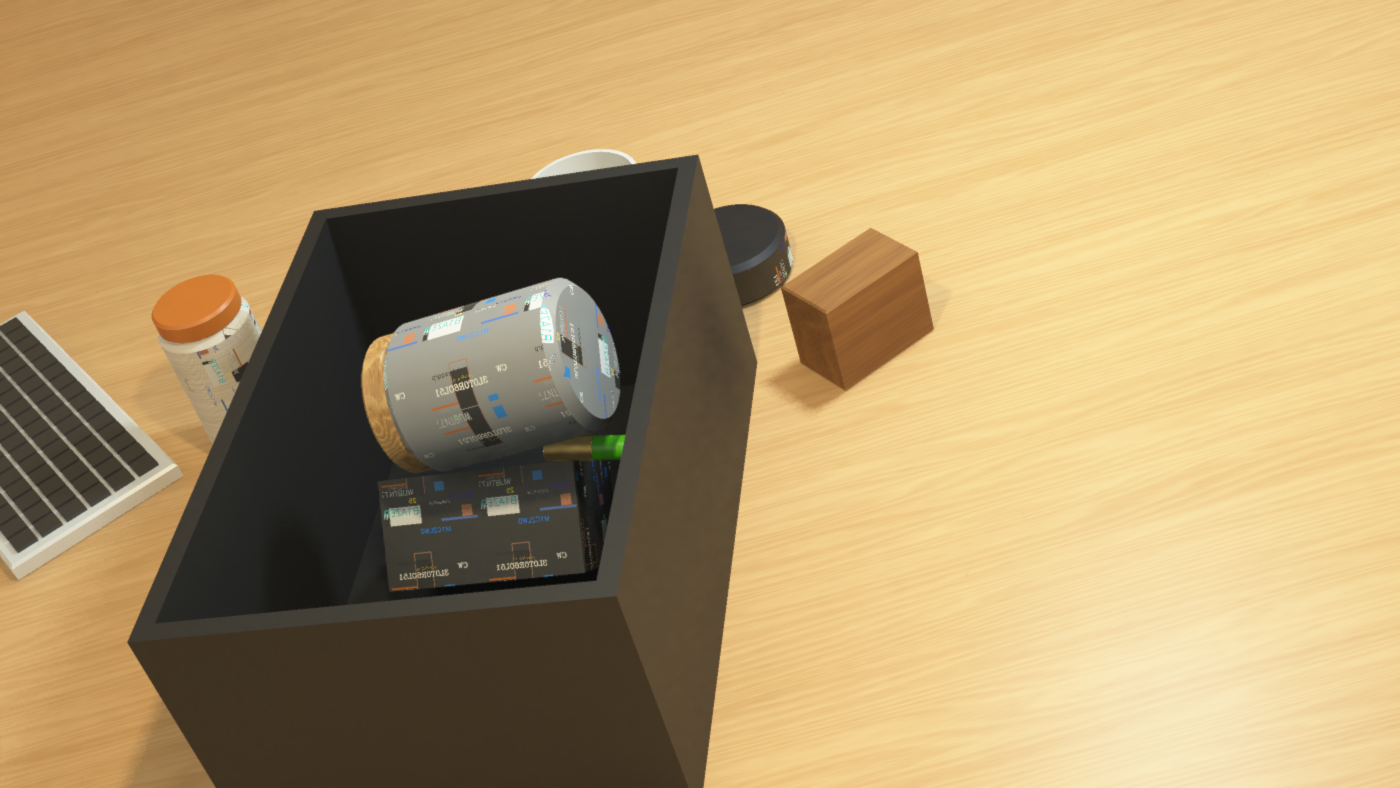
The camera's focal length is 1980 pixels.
How far off is the block seen at 858,308 from the jar seen at 492,378?
My estimate is 0.29 m.
Find the distance between the box seen at 495,523 and the camera.
I'd say 1.15 m.
Is the point at 427,662 set back farther from the camera than the block seen at 858,308? Yes or no?
no
